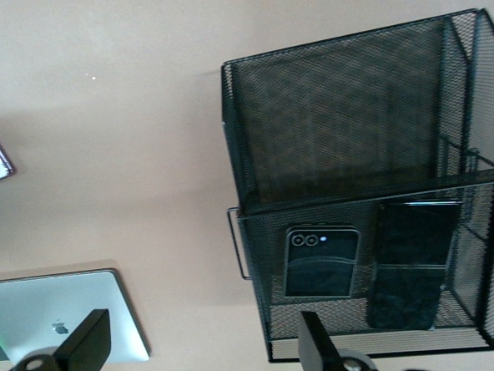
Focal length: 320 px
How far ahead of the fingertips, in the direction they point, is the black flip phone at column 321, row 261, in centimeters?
It's 16.5 cm.
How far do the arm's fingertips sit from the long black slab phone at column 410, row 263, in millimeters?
My estimate: 253 mm.
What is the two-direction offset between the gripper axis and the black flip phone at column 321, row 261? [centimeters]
The gripper should go 10.7 cm right and 2.1 cm down.
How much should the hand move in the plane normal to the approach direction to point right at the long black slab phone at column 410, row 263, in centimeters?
Go 19.7 cm right and 2.1 cm down.
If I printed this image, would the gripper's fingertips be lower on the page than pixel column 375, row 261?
Yes.
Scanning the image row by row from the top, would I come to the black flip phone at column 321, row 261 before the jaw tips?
Yes.
